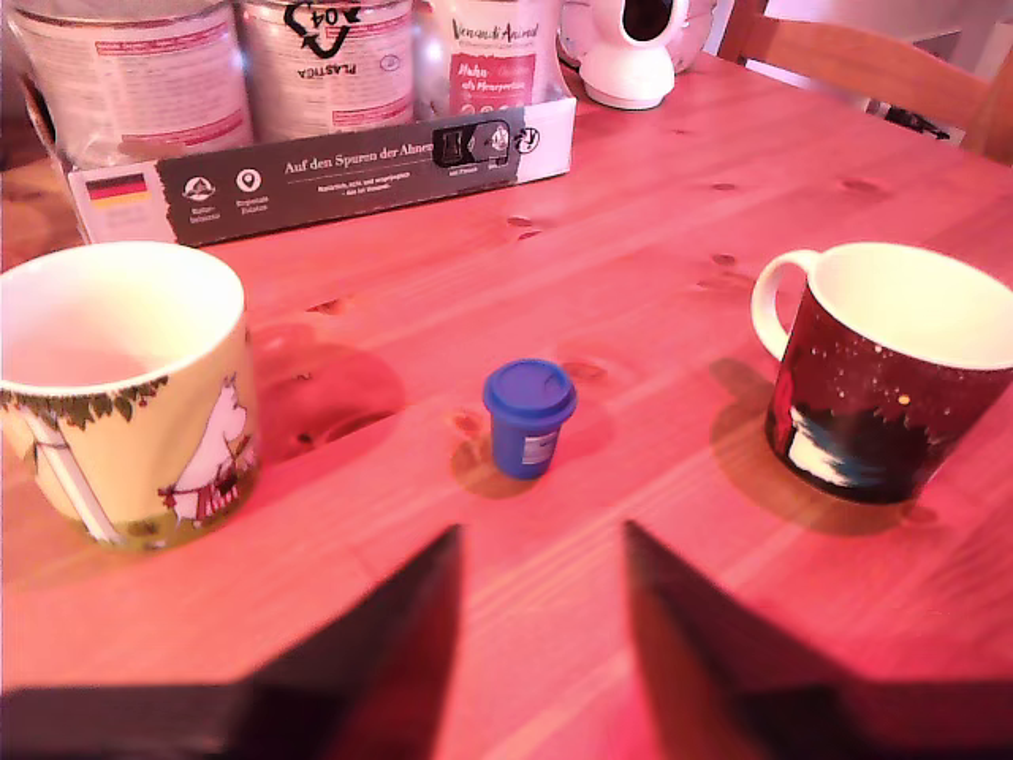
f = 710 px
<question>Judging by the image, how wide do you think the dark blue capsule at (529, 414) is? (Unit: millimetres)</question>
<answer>31mm</answer>
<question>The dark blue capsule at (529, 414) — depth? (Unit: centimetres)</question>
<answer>26.2cm</answer>
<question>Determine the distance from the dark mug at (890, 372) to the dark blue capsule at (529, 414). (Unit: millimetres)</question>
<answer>126mm</answer>
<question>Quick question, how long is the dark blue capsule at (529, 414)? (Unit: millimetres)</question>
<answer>47mm</answer>
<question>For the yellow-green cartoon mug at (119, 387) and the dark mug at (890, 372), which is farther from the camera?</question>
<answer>The dark mug</answer>
